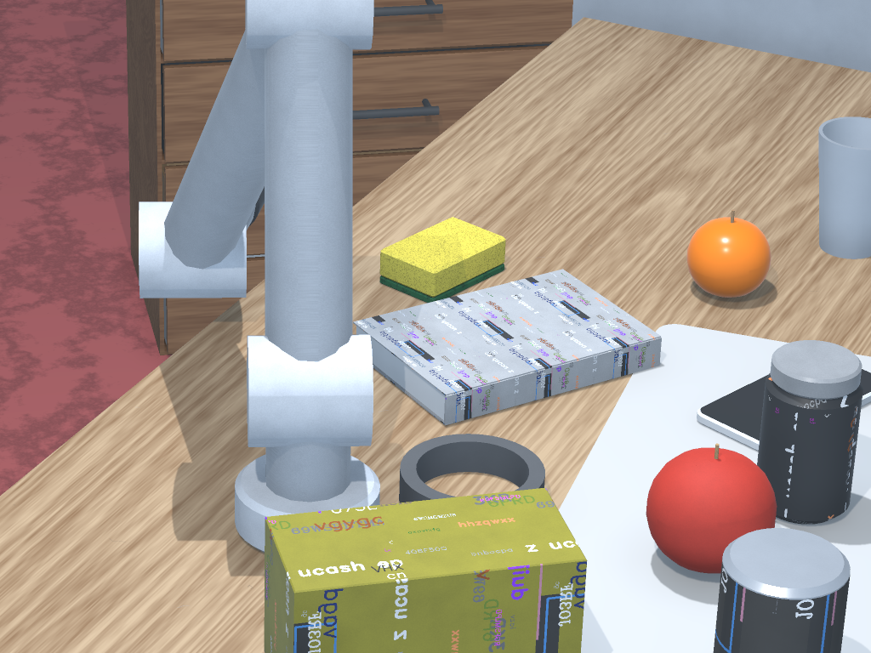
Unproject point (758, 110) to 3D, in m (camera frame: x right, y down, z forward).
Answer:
(0.292, -0.196, 2.479)

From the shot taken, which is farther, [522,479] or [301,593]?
[522,479]

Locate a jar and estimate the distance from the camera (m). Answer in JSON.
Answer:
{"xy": [811, 429], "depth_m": 1.794}

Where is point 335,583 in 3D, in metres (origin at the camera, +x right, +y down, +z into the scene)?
(-0.057, 0.147, 1.569)

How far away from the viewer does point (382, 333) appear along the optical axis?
6.584 feet

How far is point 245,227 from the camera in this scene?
79.17 inches

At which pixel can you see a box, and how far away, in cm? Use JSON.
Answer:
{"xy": [425, 578], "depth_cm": 157.9}

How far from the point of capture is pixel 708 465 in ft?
5.727

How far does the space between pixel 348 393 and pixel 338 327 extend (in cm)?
4.3

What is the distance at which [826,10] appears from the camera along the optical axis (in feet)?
8.411

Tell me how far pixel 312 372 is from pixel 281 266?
0.230 feet

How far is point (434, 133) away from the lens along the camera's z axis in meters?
3.386

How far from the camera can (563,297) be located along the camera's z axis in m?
2.070

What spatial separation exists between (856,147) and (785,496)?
1.590 ft

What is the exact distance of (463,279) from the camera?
212.6cm

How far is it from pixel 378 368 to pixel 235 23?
132.8cm

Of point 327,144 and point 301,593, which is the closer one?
point 301,593

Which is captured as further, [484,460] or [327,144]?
[484,460]

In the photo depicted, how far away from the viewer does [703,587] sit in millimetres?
1760
